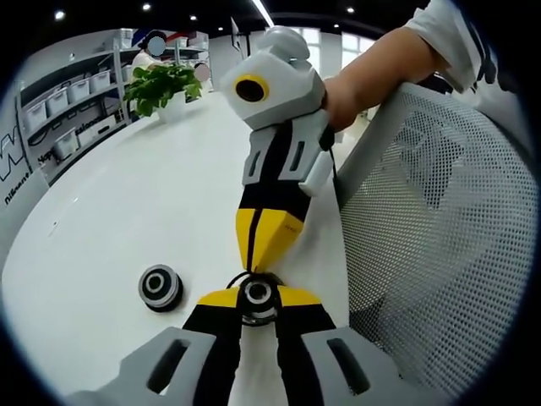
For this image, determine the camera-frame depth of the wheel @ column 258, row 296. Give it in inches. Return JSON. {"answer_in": 4.9}
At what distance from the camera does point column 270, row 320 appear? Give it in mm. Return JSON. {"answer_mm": 113}
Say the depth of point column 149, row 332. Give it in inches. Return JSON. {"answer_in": 4.0}
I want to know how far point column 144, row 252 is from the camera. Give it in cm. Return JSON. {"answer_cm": 16.6}
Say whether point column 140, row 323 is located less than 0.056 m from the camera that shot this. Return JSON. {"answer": false}
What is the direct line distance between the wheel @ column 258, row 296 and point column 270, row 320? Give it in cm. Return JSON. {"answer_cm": 2.2}
